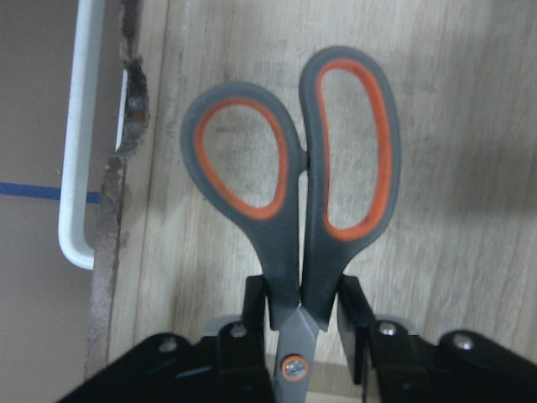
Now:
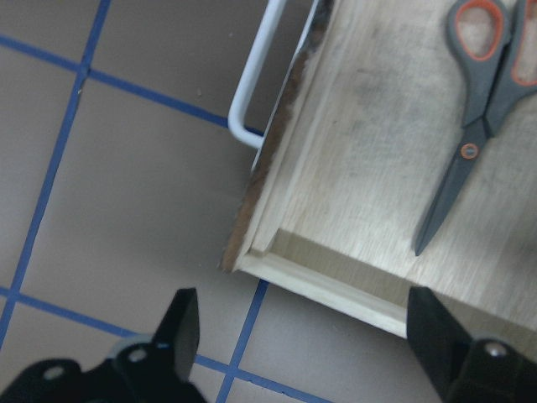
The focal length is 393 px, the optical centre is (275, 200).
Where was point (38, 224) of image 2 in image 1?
out of view
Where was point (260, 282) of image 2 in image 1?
hidden
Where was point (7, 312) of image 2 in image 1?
out of view
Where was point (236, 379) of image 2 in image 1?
out of view
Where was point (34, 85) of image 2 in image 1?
out of view
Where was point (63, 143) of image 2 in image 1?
out of view
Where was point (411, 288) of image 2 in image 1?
on the gripper
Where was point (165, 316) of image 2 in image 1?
on the gripper
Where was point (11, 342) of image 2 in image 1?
out of view
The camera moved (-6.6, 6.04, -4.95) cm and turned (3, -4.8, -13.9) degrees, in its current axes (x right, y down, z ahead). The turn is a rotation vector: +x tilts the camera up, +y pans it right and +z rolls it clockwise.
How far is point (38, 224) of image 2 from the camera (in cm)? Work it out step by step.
In image 1: out of view, so can't triangulate
Depth ≈ 39.1 cm
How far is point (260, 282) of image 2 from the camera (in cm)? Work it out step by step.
In image 1: hidden, so can't triangulate
Depth ≈ 39.5 cm
